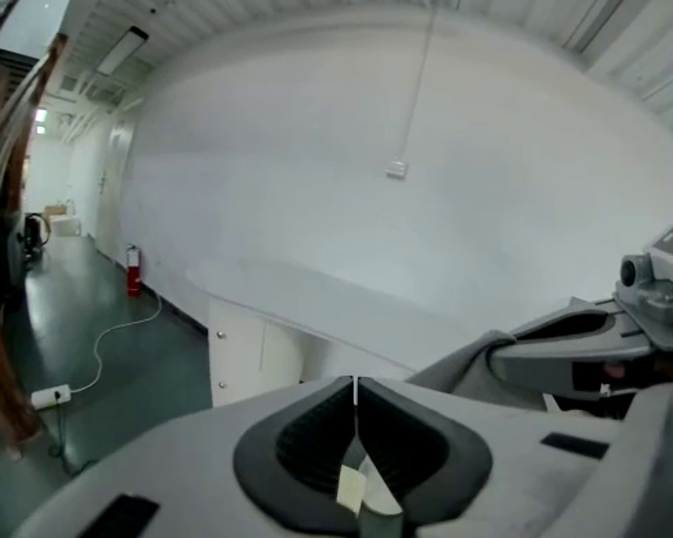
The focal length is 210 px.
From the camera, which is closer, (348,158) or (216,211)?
(348,158)

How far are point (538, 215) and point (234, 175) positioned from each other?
162.2 cm

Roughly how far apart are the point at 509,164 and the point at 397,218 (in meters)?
0.59

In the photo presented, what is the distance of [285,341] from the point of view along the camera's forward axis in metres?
0.69

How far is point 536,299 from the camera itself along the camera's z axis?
0.71 metres

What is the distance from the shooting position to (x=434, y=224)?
2.744 feet

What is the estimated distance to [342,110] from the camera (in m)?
0.92

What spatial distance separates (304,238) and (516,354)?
3.261 ft

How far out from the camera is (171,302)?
151.1cm

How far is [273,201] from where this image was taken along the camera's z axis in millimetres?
1074

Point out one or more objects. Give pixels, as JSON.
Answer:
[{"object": "red fire extinguisher", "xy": [134, 271]}, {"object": "white power strip", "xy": [50, 396]}]

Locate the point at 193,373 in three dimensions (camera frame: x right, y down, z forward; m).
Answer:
(-0.880, 0.622, 1.058)

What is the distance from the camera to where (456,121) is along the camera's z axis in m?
0.76

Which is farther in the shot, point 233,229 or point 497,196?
point 233,229

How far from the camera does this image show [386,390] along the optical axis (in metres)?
0.09

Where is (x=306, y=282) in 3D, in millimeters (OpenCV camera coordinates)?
(-150, 68, 1025)

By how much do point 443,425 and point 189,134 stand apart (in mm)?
2022

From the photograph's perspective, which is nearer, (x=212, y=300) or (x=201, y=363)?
(x=212, y=300)
